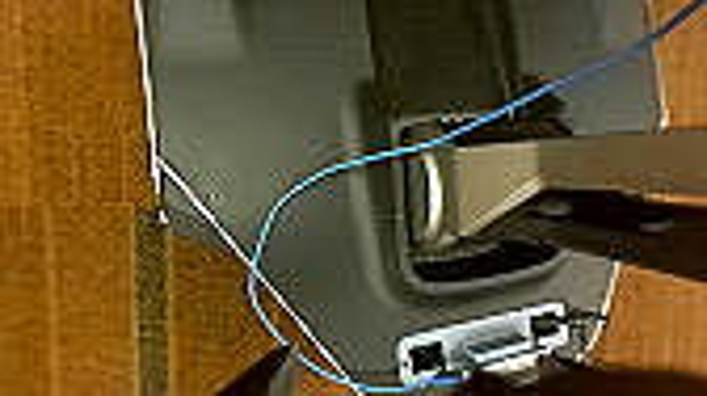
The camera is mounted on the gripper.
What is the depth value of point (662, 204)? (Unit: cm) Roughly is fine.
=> 22 centimeters
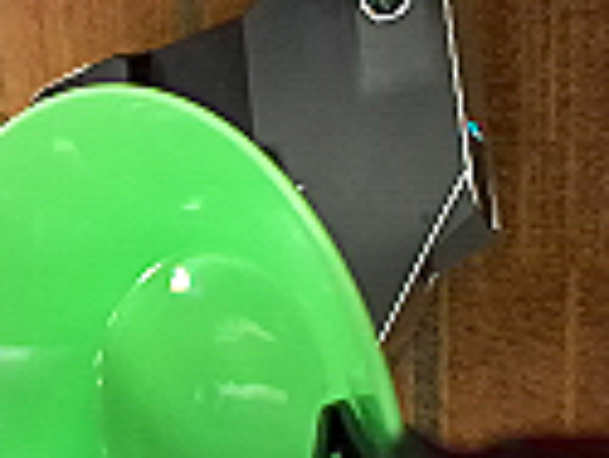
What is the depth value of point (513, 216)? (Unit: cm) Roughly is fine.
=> 68 centimeters
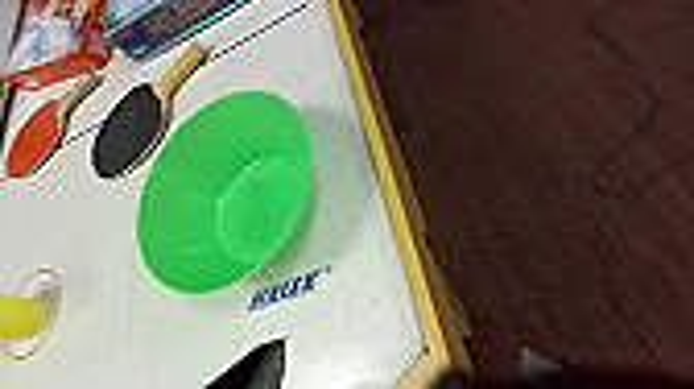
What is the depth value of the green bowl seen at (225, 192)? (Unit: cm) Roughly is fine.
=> 43 centimeters
